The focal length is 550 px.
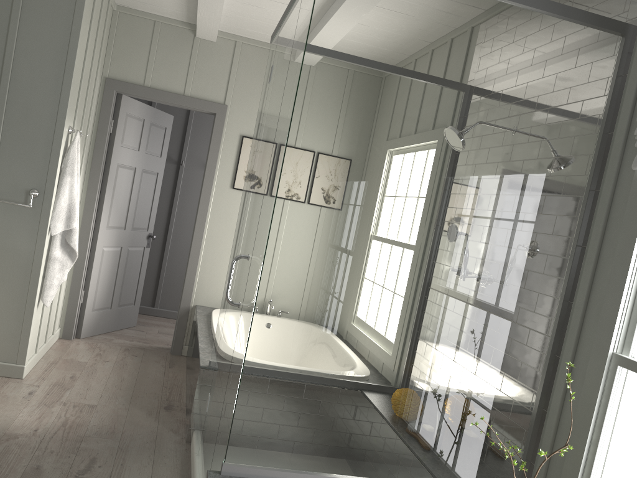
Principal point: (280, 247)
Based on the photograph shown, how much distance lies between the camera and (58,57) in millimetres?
3465

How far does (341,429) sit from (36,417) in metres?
1.96

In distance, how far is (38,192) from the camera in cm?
352

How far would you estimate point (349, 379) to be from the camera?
6.65 ft

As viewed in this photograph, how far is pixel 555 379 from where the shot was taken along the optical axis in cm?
211

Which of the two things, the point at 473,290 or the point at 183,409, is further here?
the point at 183,409

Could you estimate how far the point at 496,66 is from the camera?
199cm

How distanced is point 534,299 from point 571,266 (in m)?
0.19

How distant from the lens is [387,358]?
6.71ft

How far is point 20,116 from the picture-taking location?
3.46m

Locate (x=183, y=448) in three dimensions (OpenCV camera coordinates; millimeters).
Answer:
(-545, 1135, 3109)

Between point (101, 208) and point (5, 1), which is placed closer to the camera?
point (5, 1)

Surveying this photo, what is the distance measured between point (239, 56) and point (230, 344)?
119 inches

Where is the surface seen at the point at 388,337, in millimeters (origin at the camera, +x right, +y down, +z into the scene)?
(401, 333, 2036)

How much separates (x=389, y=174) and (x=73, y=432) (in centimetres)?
226

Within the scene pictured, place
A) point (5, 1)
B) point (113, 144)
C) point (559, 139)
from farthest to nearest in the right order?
1. point (113, 144)
2. point (5, 1)
3. point (559, 139)

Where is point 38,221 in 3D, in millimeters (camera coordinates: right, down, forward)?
(-1556, -170, 3549)

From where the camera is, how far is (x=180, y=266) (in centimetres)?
604

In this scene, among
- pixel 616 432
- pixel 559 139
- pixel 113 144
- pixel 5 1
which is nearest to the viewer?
pixel 616 432

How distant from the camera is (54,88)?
3482 mm

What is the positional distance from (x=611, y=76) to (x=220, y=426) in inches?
80.1

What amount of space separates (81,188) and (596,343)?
3839 mm

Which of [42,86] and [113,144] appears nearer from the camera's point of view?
[42,86]
